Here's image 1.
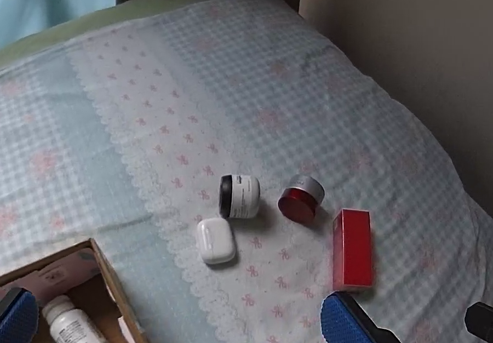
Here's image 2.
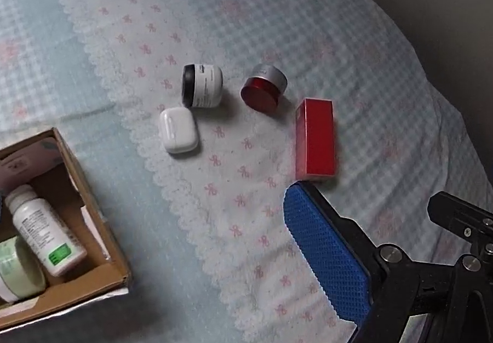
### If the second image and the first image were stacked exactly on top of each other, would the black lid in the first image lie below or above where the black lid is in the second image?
below

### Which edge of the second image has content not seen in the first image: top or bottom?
bottom

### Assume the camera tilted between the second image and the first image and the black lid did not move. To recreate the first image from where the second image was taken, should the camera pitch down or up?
up

